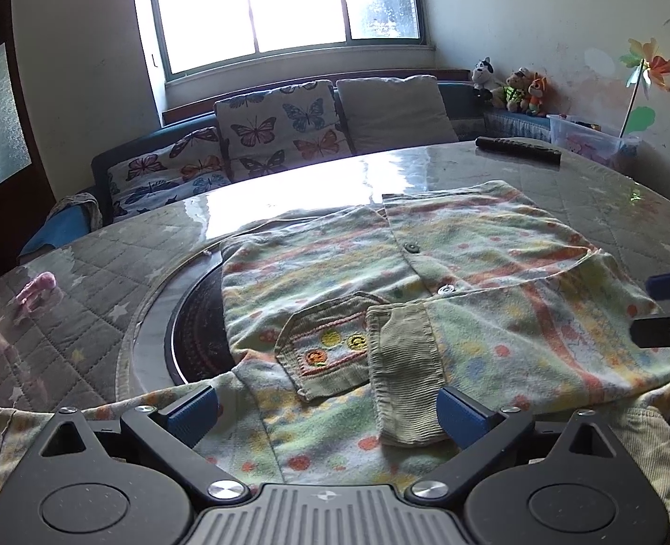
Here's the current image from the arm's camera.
Operator: Looking at this photo, what's the depth of the bench at column 90, row 275?
[A] 0.358 m
[B] 0.534 m
Robot: [A]
Operator: depth of the spot at pixel column 409, row 172
[A] 0.488 m
[B] 0.119 m
[C] 0.991 m
[D] 0.241 m
Robot: [A]
Operator: the spot at pixel column 176, row 188 or the spot at pixel column 111, row 313 nearer to camera
[A] the spot at pixel column 111, row 313
[B] the spot at pixel column 176, row 188
Robot: [A]
Operator: The spot at pixel column 199, row 538 vs the spot at pixel column 180, row 236: is the first one nearer the camera?
[A] No
[B] Yes
Robot: [B]
Operator: depth from camera for the spot at pixel column 245, row 529
[A] 0.045 m
[B] 0.010 m
[C] 0.022 m
Robot: [A]
Operator: The spot at pixel column 177, row 32 is how far from the camera?
[A] 3.637 m
[B] 1.957 m
Robot: [B]
